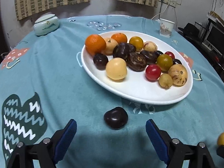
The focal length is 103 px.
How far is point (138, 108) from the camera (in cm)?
16.2
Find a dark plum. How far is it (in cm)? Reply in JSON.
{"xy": [115, 117], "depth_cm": 12.9}
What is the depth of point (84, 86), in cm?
18.1
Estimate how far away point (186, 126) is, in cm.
14.1
